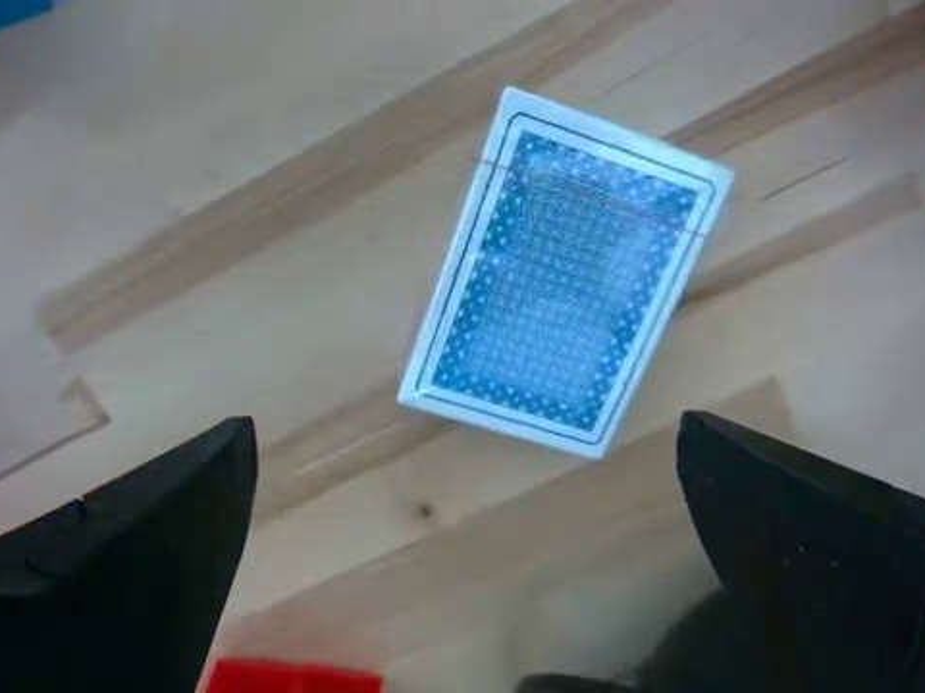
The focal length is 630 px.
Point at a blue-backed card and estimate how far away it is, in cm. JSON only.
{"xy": [594, 201], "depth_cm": 16.9}
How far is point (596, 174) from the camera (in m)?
0.167
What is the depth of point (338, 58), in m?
0.169
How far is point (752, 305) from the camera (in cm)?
19.4
